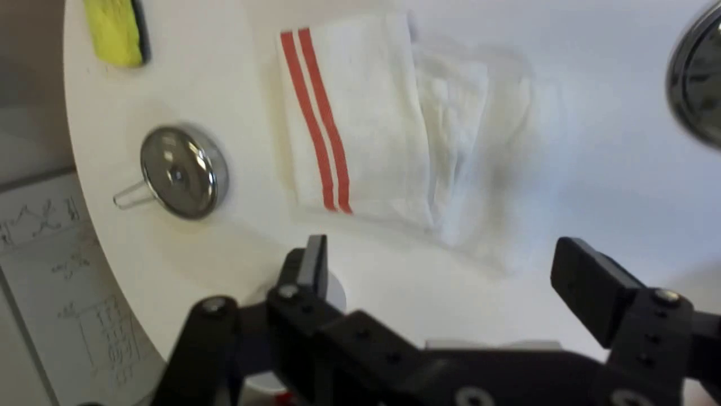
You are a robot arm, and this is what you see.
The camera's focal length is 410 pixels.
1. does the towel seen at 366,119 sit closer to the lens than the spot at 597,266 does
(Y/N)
N
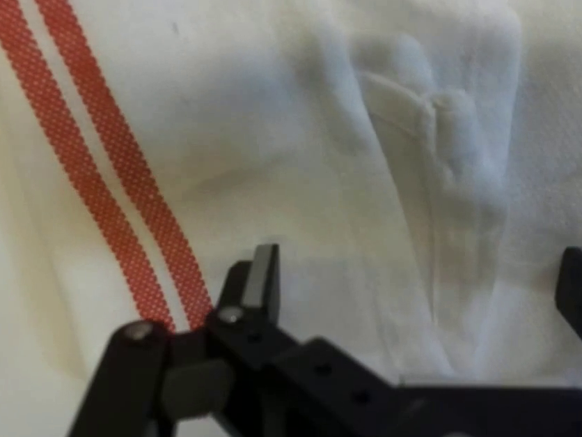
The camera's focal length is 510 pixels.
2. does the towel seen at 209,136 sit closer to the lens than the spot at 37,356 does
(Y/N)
Y
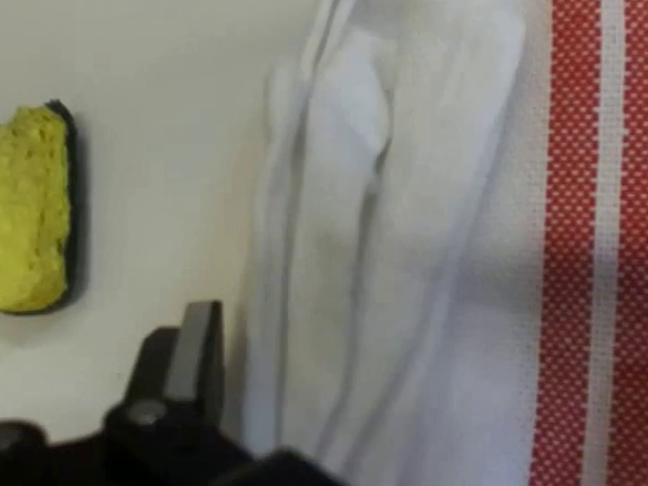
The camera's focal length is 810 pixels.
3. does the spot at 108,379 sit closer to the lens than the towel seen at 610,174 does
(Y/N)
N
